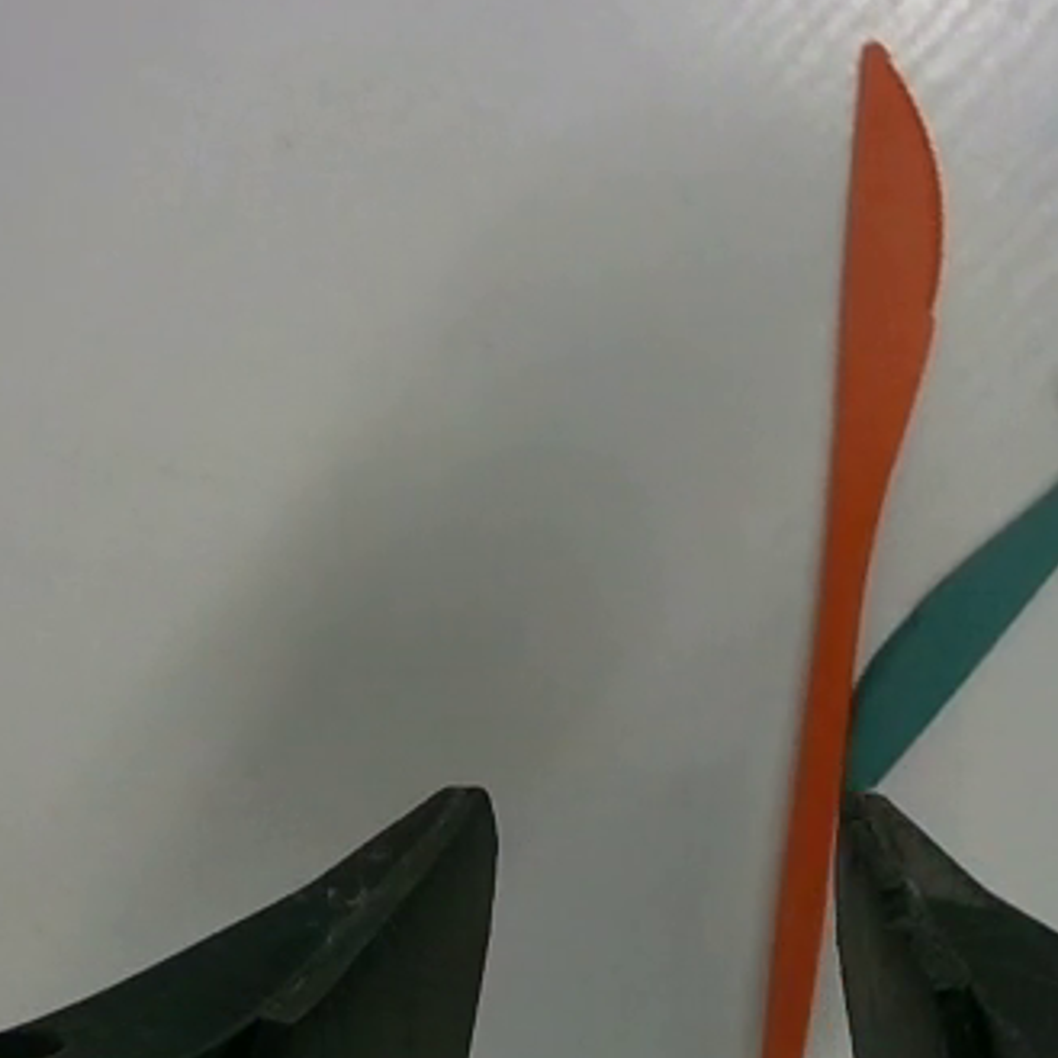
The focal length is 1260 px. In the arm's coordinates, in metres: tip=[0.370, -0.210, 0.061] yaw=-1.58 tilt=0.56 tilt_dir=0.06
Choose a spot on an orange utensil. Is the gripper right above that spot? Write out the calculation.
Orange utensil: at (895, 181)
Where the gripper would land: (686, 671)
Error right in the picture ~ 0.030 m
Error up in the picture ~ 0.072 m
Picture right, in the arm's axes = (cos(yaw), sin(yaw)) = (cos(-1.58), sin(-1.58)) = (-0.009, -1.000)
Picture up, in the arm's axes = (-sin(yaw), cos(yaw)) = (1.000, -0.009)
Move = error right * picture right + error up * picture up = 0.030 * (-0.009, -1.000) + 0.072 * (1.000, -0.009) = (0.072, -0.031) m
New position = tip + move = (0.370, -0.210) + (0.072, -0.031) = (0.442, -0.241) m
Distance to move = sqrt(0.072**2 + (-0.031)**2) = 0.078 m
Lined up (within 0.02 m)? 0.078 >= 0.02, so no
